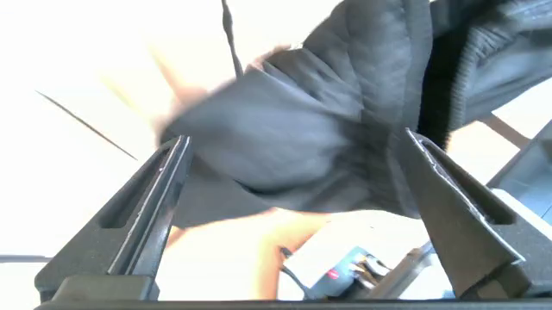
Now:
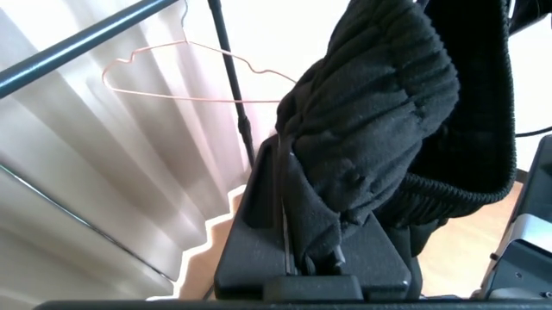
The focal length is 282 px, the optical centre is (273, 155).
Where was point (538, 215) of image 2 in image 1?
[511, 193]
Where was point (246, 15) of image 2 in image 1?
out of view
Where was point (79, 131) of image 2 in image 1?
out of view
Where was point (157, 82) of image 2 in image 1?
out of view
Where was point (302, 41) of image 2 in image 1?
out of view
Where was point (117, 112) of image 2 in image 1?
out of view
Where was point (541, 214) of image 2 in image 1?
[513, 191]
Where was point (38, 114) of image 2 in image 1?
out of view
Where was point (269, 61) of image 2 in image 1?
out of view
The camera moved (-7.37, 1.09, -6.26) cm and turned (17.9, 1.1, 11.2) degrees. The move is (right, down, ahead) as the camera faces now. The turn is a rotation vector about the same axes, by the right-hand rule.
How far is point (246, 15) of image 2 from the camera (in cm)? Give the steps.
Same point in image 1: out of view, so can't triangulate
Depth by eye ~ 88.0 cm
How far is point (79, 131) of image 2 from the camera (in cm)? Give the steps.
Same point in image 1: out of view, so can't triangulate
Depth by eye ~ 69.2 cm
